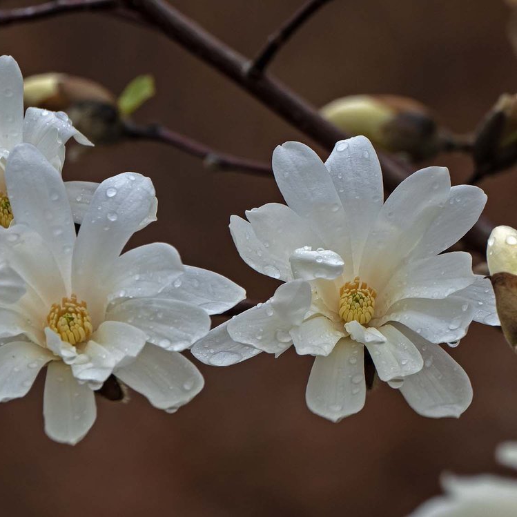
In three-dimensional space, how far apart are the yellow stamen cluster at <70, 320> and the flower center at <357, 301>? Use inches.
Around 3.0 inches.
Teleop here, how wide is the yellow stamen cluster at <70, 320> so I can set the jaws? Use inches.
About 0.5 inches.
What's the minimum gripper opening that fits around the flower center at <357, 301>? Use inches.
0.4 inches, roughly.
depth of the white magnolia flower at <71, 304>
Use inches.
Maybe 11.8 inches.
